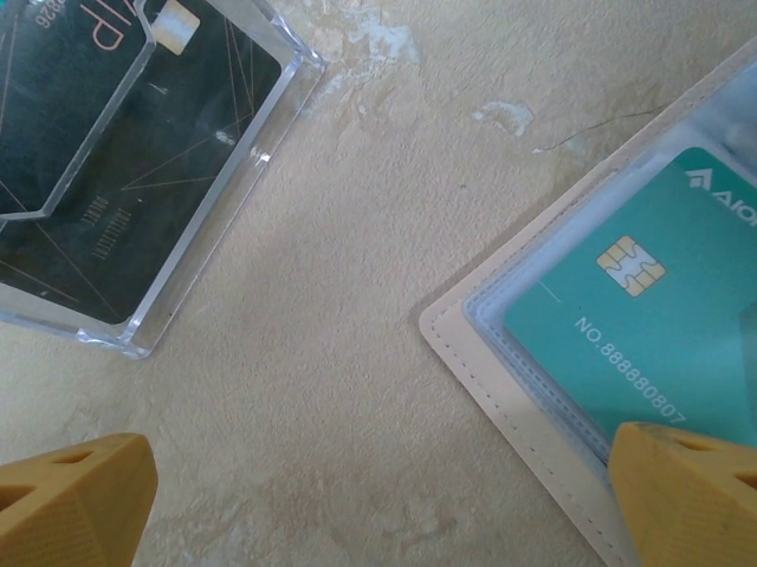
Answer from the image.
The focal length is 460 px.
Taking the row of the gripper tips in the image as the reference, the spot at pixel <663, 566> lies below it.
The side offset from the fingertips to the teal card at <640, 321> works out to 5.4 cm right.
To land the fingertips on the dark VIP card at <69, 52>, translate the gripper 7.3 cm left, 7.3 cm up and 5.0 cm forward.
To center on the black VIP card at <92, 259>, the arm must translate left.
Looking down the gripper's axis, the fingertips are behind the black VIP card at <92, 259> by 4.1 cm.
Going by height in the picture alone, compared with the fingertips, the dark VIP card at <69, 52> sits higher.
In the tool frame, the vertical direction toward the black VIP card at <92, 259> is up.
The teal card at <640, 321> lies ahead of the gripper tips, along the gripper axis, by 1.3 cm.
